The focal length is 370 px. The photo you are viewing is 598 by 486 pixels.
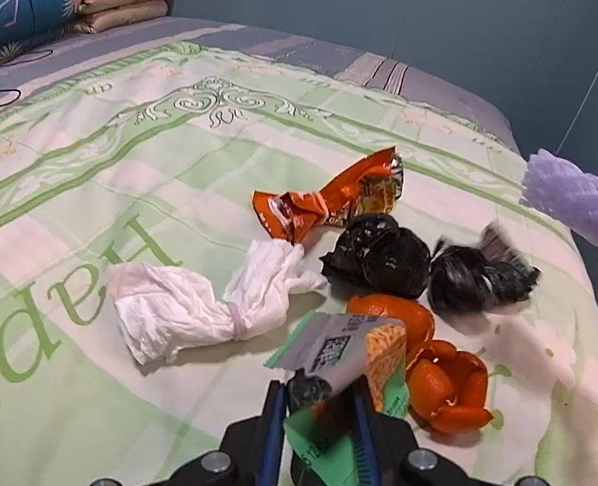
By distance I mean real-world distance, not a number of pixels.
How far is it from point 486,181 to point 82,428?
1.787ft

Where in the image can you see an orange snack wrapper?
(334, 195)

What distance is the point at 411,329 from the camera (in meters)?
0.230

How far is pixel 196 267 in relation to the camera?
272 millimetres

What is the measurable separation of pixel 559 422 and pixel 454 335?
0.112m

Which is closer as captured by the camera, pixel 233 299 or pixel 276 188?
pixel 233 299

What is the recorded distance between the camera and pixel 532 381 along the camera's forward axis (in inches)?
9.05

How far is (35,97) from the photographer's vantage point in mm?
516

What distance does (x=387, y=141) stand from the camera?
53.4 centimetres

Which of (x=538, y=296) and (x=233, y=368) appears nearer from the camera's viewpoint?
(x=233, y=368)

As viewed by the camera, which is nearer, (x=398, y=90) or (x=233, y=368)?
(x=233, y=368)

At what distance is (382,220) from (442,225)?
0.530ft

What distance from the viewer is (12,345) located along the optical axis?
0.178 m

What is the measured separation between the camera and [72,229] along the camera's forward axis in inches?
11.19

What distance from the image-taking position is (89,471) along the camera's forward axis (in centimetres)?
14.3

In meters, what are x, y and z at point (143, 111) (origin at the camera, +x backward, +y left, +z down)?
(-0.489, 0.228, -0.199)

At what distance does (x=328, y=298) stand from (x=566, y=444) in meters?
0.217

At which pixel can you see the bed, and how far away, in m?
[33,228], 0.270 m

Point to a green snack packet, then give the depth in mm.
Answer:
(346, 367), 103 mm

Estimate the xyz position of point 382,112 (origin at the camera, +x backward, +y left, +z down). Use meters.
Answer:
(-0.625, -0.145, -0.238)
